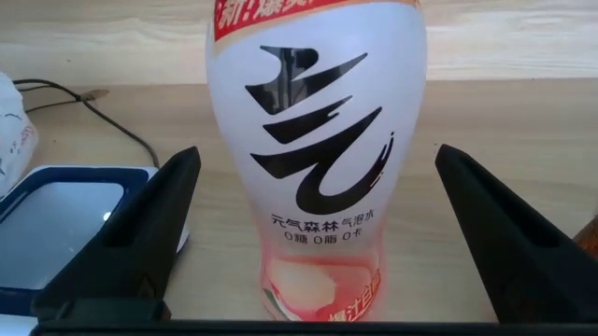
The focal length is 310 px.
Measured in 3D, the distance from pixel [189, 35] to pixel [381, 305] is 36.6 centimeters.
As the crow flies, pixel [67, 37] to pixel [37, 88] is 10.9 centimeters.
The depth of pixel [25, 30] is 41.2 centimeters.
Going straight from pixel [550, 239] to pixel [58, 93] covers 56.1 centimeters.
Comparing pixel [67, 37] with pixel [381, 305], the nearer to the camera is pixel [381, 305].
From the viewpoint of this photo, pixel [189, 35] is 37.3 centimeters away.
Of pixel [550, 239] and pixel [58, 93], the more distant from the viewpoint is pixel [58, 93].
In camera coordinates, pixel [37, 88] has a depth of 45.5 centimeters.
